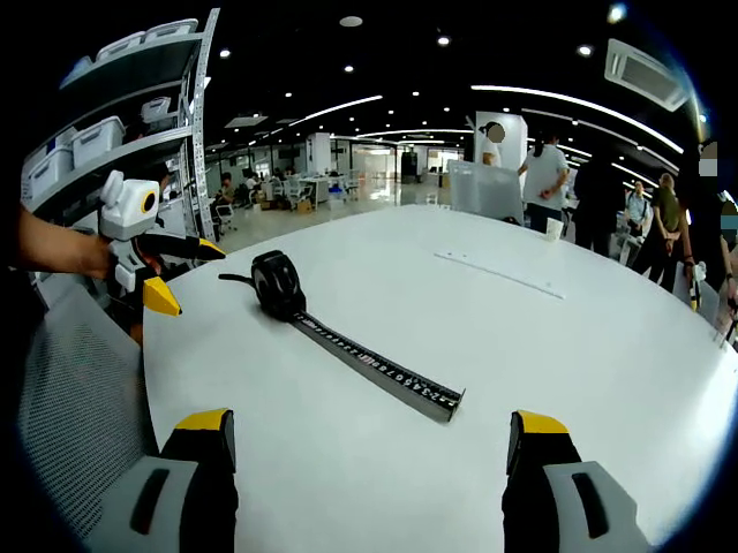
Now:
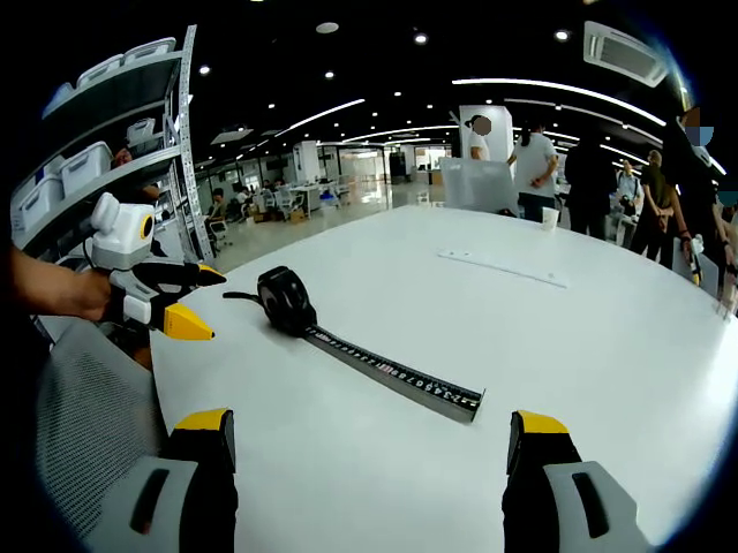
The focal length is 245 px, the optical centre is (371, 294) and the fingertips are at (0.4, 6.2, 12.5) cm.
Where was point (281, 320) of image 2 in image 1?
[271, 304]
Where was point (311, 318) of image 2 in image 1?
[301, 304]
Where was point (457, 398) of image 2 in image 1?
[435, 395]
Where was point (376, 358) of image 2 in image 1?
[359, 349]
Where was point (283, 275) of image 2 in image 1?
[276, 259]
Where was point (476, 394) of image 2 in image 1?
[456, 394]
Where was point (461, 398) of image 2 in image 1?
[440, 396]
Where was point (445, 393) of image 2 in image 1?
[424, 390]
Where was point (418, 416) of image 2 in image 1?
[396, 411]
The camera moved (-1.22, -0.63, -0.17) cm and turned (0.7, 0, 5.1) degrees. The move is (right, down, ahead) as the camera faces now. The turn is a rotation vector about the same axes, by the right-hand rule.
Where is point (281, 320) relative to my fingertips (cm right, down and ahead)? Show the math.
In image 1: (271, 304)
Lens distortion: small
Corrected for the turn = (271, 304) rotated by (-0.7, 0, -5.1) degrees = (272, 316)
Parallax in x = 272 - 281 = -9 px, too small to triangulate
Depth by eye: about 31.5 cm
Right of the camera: about -12.2 cm
Down from the camera: about 3.5 cm
Offset = (right, down, depth) - fingertips = (-12.2, 3.5, 31.5) - (0.4, 6.2, 12.5) = (-12.6, -2.7, 19.0) cm
Would closing now pinch that exact spot? no
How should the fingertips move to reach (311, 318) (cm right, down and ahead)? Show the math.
In image 1: (301, 304)
Lens distortion: small
Corrected for the turn = (301, 304) rotated by (-0.7, 0, -5.1) degrees = (302, 313)
Parallax in x = 302 - 311 = -9 px, too small to triangulate
Depth by eye: about 31.8 cm
Right of the camera: about -8.0 cm
Down from the camera: about 3.2 cm
Offset = (right, down, depth) - fingertips = (-8.0, 3.2, 31.8) - (0.4, 6.2, 12.5) = (-8.4, -3.0, 19.3) cm
Would closing now pinch that exact spot? no
